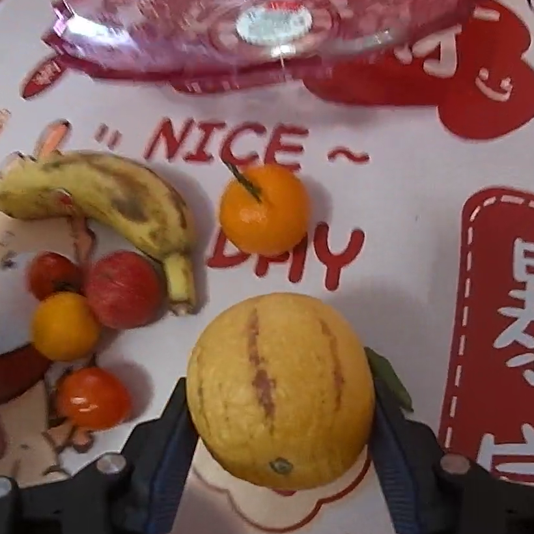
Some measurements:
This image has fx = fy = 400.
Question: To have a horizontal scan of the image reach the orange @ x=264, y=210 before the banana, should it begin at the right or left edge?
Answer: right

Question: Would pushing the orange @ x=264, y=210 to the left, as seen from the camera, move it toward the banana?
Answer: yes

